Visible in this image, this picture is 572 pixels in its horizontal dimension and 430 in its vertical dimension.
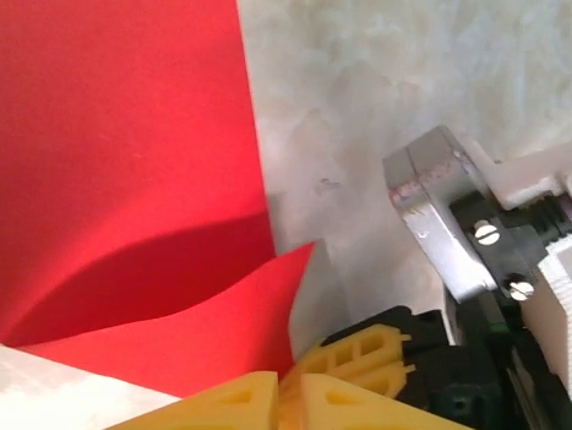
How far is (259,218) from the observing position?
0.17 metres

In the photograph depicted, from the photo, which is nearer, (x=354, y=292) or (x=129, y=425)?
(x=129, y=425)

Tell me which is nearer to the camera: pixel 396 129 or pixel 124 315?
pixel 124 315

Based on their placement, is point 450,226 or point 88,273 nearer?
point 450,226

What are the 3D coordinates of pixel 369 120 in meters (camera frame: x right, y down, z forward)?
(0.036, -0.041, 0.209)

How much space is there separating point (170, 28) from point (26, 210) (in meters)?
0.07

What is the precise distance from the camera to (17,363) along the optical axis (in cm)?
12.3

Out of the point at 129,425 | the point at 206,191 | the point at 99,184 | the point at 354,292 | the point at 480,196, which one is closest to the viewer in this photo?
the point at 129,425

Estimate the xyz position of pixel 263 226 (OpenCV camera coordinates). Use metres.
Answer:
(-0.008, 0.004, 0.175)

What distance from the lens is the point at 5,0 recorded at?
114mm

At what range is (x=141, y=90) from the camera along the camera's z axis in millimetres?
139

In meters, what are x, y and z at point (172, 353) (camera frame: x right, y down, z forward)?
(-0.036, 0.044, 0.154)

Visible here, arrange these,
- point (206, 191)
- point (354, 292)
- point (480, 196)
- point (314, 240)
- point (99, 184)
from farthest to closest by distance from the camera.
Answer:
1. point (354, 292)
2. point (314, 240)
3. point (206, 191)
4. point (99, 184)
5. point (480, 196)

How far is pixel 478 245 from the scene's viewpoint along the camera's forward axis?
0.11 m

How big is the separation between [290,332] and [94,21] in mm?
127

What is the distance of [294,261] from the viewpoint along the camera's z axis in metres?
0.19

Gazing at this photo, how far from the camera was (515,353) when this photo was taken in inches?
5.43

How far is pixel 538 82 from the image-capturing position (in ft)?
1.07

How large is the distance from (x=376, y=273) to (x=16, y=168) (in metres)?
0.15

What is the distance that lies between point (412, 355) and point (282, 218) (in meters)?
0.07

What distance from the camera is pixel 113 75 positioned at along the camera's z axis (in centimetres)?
13.3

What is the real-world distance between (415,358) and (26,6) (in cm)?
14.1
